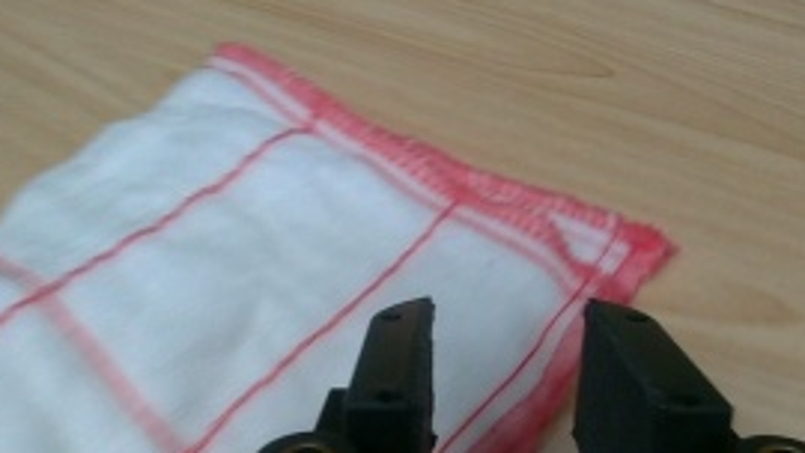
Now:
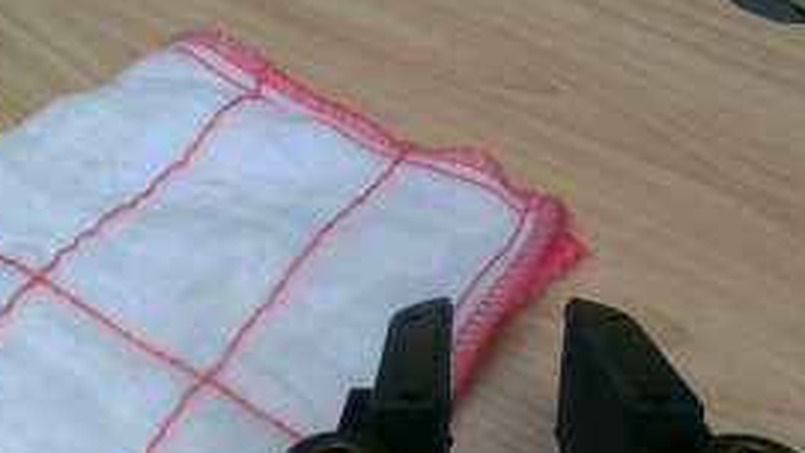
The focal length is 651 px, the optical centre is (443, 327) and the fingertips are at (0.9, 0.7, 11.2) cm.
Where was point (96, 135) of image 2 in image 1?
[141, 162]
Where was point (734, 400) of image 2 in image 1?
out of view
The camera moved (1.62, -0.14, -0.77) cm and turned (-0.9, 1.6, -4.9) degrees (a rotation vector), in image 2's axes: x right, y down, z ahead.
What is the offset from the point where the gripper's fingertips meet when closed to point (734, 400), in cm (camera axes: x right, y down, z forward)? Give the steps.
Match in image 1: out of view, so can't triangulate
Depth ≈ 15.1 cm
Right of the camera = (x - centre x) × depth / focal length = (734 - 443) × 15.1 / 651 = 6.7 cm
Down from the camera = (y - centre y) × depth / focal length = (400 - 327) × 15.1 / 651 = 1.7 cm
From the fingertips = (right, down, depth) - fingertips = (6.7, 1.7, 15.1) - (0.9, 0.7, 11.2) = (5.8, 1.0, 3.9) cm
Between the fingers? no
